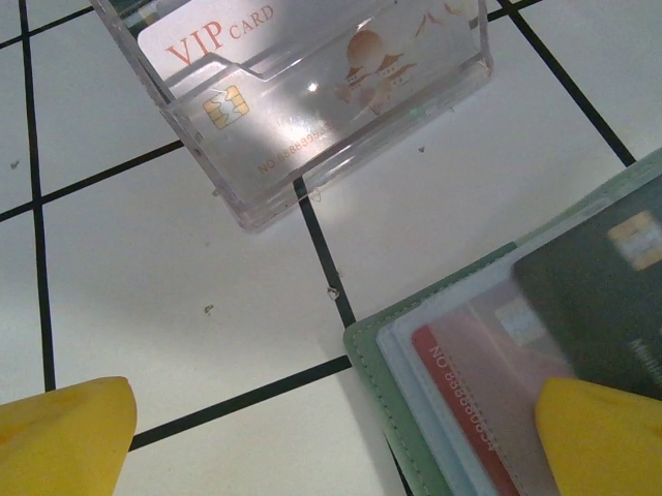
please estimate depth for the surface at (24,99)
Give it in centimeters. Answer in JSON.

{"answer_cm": 18.4}

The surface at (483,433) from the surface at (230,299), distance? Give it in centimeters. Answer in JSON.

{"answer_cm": 8.3}

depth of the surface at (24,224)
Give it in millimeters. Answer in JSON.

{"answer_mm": 159}

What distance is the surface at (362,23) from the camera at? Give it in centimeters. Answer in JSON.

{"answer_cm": 12.2}

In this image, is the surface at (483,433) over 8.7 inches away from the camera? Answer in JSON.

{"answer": false}

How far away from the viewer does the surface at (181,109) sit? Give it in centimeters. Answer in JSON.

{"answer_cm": 11.5}

